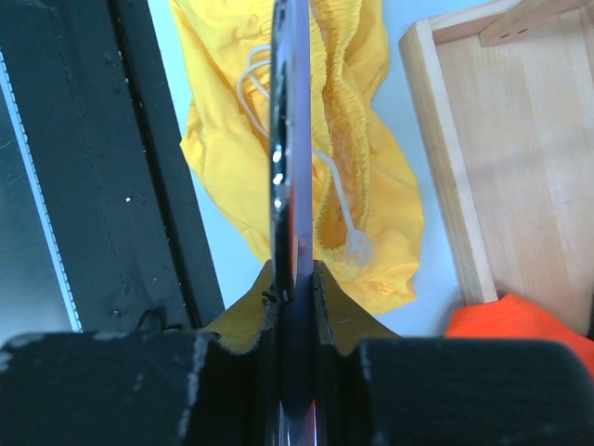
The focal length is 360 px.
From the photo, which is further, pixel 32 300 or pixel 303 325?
pixel 32 300

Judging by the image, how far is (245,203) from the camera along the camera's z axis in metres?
0.352

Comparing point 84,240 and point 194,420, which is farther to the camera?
point 84,240

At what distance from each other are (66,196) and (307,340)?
38.9 centimetres

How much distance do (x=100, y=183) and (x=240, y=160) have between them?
179 mm

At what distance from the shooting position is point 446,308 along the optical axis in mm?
442

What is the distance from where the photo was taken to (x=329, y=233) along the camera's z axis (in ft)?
1.014

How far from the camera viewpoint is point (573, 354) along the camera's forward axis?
1.33 inches

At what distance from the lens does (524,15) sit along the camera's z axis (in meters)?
0.349

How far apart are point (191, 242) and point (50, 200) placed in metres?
0.159

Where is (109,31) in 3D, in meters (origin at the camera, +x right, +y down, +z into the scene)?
(-0.210, -0.212, 0.391)

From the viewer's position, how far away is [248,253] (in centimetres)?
42.0

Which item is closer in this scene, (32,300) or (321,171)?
(321,171)

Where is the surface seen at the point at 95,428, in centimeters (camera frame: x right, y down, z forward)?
(-1.7, 1.7, 3.0)

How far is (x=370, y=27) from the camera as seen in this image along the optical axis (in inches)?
14.46

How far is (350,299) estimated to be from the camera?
0.100 meters

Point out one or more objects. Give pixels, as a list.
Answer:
- hanger [290, 138]

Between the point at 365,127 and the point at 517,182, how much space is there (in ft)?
0.788
